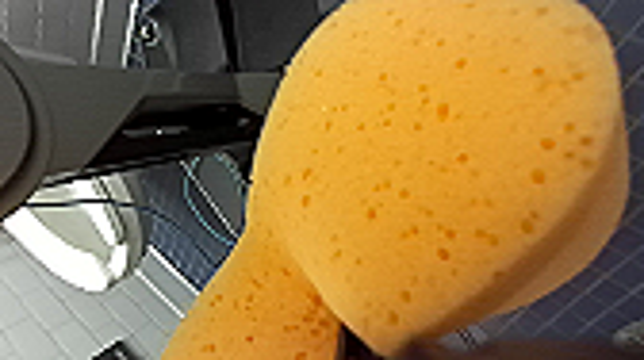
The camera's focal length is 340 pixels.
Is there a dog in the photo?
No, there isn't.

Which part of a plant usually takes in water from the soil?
The roots

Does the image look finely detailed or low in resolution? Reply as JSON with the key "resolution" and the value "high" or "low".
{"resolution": "low"}

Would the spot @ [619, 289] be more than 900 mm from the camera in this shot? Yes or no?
no

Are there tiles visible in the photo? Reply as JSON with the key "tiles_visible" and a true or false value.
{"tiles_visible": true}

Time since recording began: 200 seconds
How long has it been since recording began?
200 seconds

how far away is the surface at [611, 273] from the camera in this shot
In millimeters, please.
638 mm

